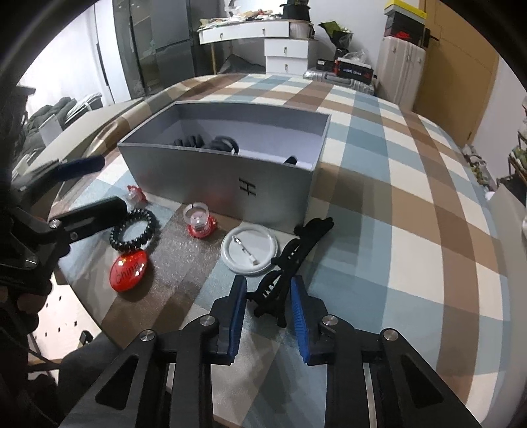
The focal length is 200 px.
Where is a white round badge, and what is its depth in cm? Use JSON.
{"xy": [249, 249], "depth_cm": 15.2}
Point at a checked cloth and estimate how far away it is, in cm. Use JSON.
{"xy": [411, 204], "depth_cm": 18.3}
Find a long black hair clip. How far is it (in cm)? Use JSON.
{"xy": [293, 263], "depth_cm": 13.8}
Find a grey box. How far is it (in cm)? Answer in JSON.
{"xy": [210, 184], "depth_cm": 14.5}
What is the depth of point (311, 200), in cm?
18.2
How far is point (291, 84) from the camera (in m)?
0.436
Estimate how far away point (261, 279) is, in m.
0.139
